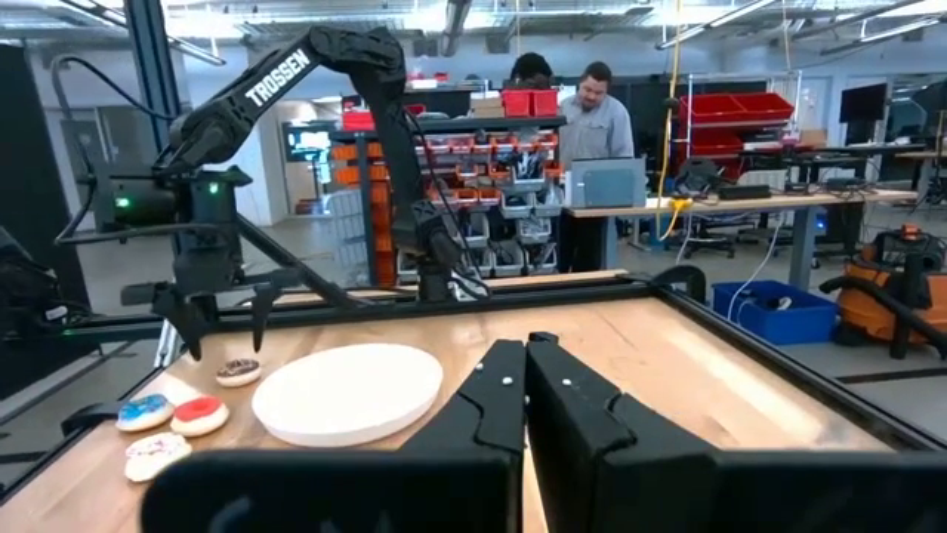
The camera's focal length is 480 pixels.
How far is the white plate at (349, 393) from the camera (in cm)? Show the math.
Physical size ≈ 18.7 cm
Edge pixels: (257, 416), (442, 375)
Apparent size = sqrt((442 - 257)^2 + (416 - 375)^2) = 189 px
Distance = focal length * physical size / apparent size = 480 * 18.7 / 189 = 47.5 cm
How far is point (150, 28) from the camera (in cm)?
64.3
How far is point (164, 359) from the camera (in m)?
0.641
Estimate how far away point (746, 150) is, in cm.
306.5
